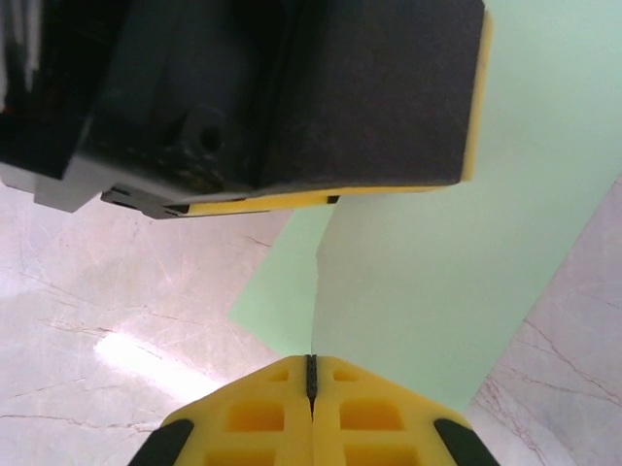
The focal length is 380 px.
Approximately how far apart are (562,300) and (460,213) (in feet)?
0.168

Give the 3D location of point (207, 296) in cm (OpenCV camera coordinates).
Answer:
(-4.2, 2.7, 16.3)

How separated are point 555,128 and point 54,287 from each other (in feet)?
0.740

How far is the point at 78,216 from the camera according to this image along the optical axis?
0.172 meters

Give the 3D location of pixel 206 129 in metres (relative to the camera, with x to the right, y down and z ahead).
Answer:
(-0.011, -0.012, 0.042)

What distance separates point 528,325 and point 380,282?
5.9 centimetres

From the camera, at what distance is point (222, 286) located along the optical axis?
16.2cm

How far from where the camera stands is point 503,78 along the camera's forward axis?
0.519 ft

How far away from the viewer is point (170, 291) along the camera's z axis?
0.164 meters

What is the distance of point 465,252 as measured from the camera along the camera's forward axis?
15.3 cm

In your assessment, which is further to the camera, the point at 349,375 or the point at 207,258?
the point at 207,258

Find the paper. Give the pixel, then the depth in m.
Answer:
[437,291], 0.153 m

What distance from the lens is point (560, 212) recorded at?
0.151 m

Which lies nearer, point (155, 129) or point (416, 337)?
point (155, 129)

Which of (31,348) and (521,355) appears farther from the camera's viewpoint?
(31,348)

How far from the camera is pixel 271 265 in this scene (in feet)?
0.528

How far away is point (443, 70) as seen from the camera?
0.204 ft

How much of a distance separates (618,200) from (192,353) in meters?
0.183
